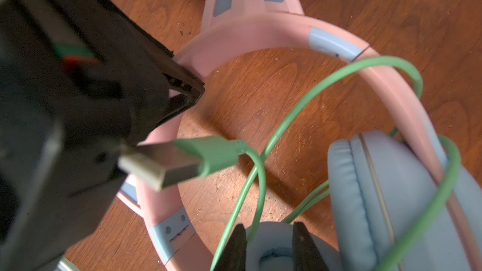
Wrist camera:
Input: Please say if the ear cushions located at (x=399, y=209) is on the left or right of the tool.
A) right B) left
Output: A
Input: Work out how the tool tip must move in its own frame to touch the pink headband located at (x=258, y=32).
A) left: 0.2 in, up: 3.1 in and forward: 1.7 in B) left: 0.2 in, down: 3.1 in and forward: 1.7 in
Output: A
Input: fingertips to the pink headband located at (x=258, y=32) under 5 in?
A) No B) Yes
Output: B
